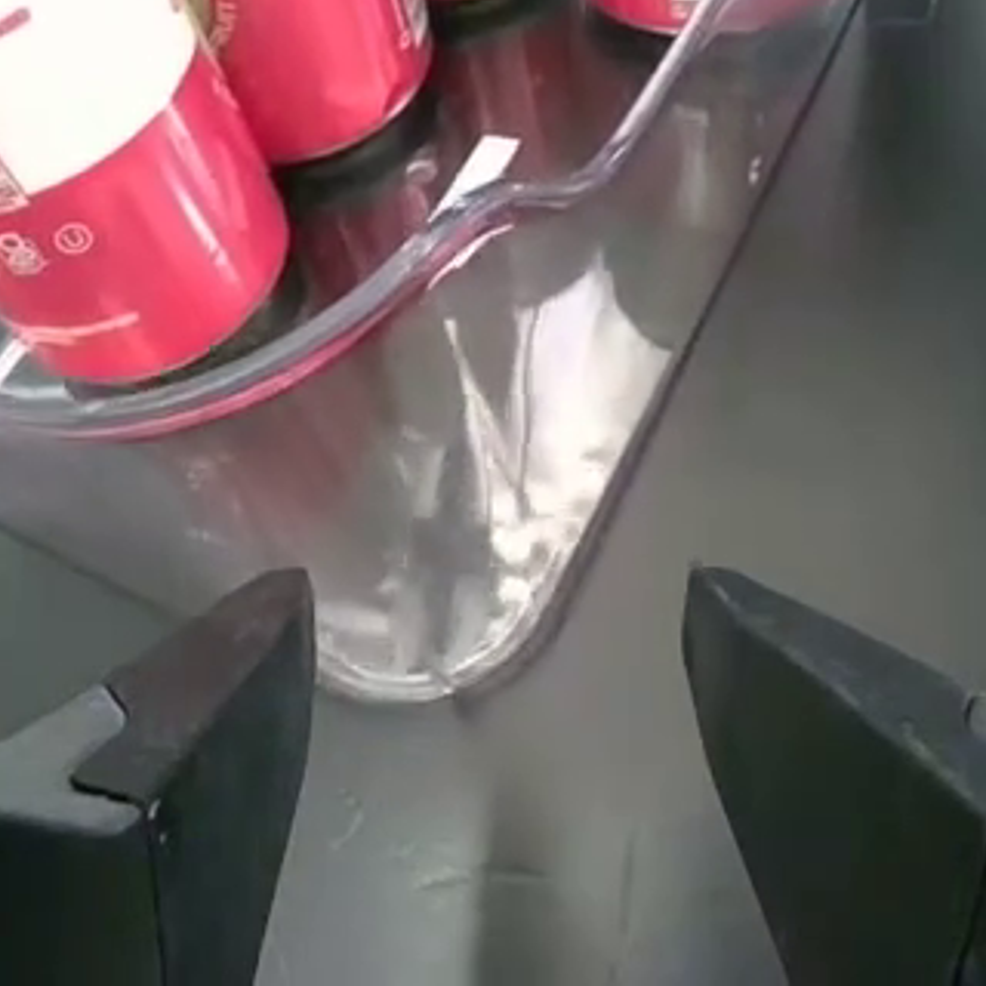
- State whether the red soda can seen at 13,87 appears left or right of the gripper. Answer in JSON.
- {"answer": "left"}
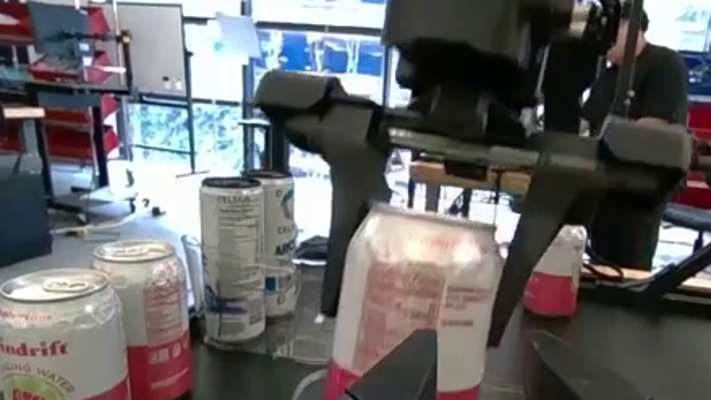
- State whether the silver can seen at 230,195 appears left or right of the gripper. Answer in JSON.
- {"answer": "left"}
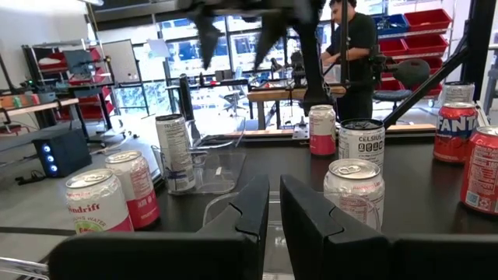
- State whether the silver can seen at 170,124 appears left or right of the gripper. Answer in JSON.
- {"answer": "left"}
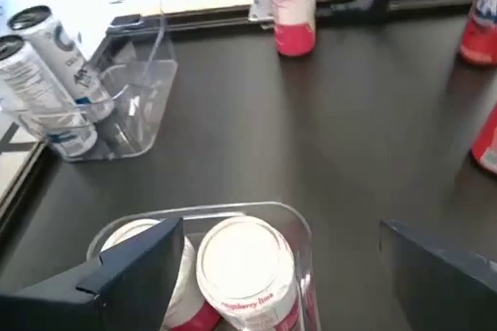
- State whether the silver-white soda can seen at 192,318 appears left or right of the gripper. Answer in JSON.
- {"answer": "left"}
